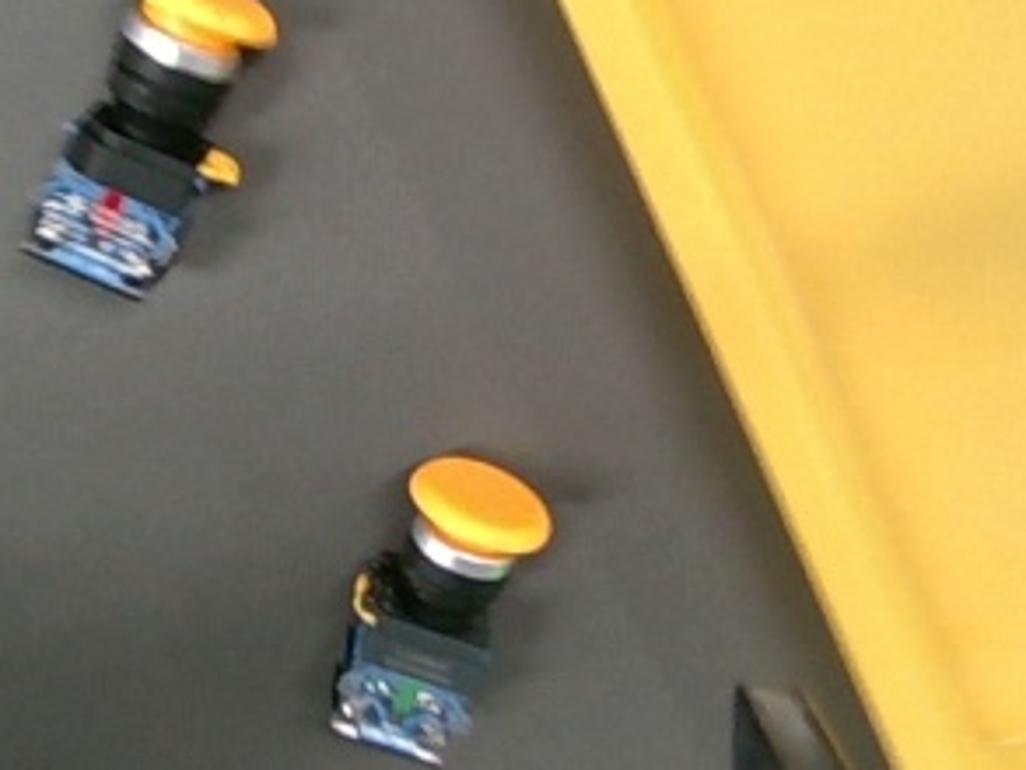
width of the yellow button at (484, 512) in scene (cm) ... 3.5
